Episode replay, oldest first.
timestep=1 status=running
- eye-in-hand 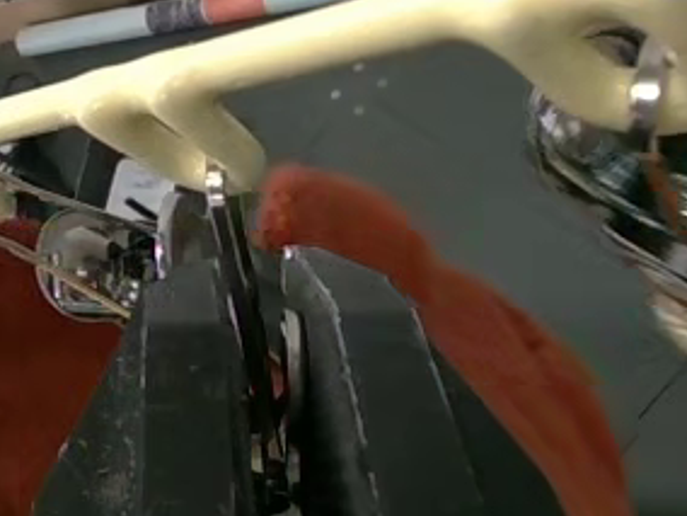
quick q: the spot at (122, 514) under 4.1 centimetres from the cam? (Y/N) N
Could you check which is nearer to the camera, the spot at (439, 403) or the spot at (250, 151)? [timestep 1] The spot at (439, 403)
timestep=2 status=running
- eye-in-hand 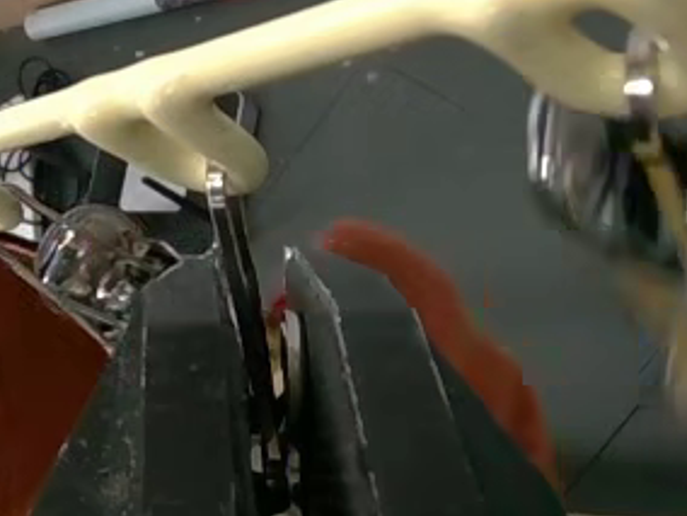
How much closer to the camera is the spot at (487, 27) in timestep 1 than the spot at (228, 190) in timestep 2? 2.1 centimetres
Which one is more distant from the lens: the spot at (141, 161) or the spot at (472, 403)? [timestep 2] The spot at (141, 161)
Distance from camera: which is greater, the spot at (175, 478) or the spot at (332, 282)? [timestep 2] The spot at (332, 282)
